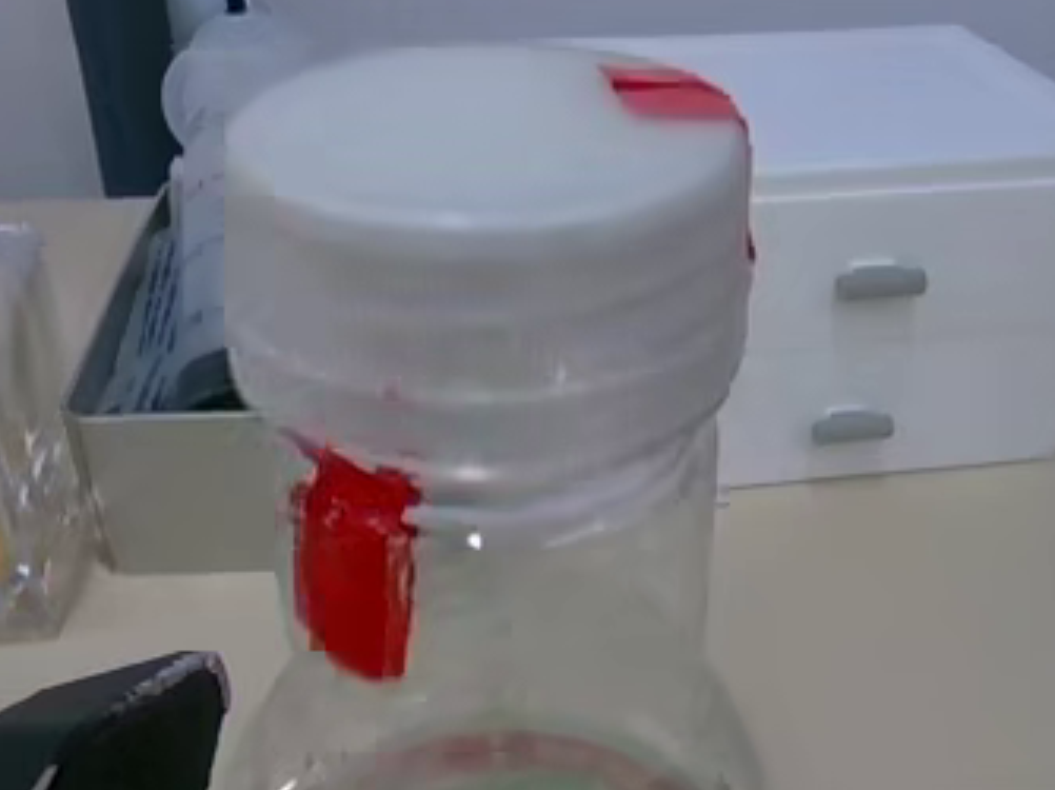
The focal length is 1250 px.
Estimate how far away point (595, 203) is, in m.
0.070
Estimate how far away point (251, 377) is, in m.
0.083
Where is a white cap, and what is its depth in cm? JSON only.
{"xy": [488, 270], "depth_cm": 7.0}
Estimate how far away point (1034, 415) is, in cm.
38.6
